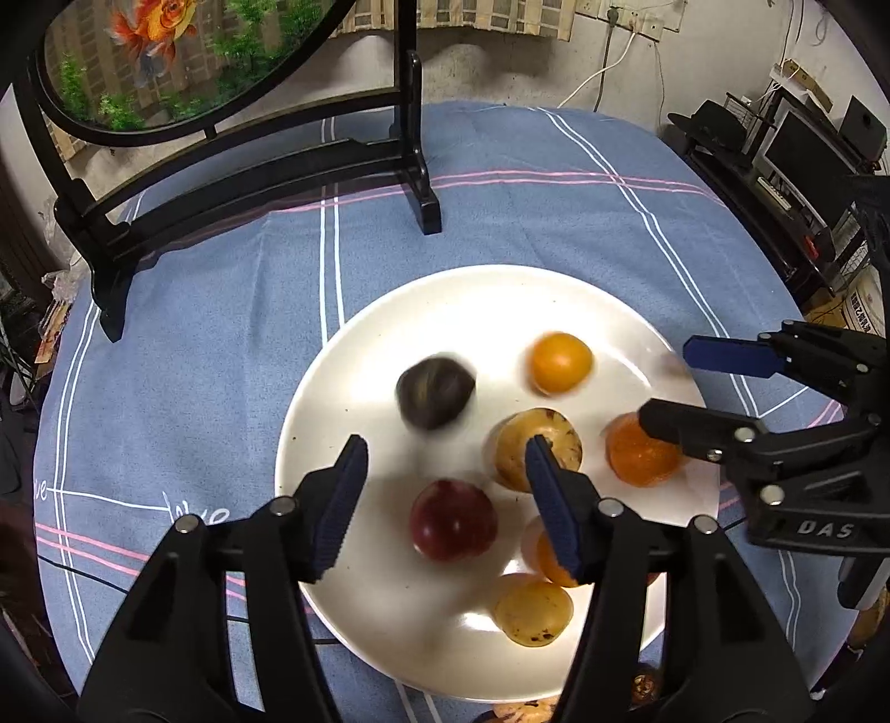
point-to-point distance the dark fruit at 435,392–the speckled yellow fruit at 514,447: 1.8 inches
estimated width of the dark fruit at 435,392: 1.6 inches
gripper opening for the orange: 1.6 inches
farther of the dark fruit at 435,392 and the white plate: the white plate
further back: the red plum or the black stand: the black stand
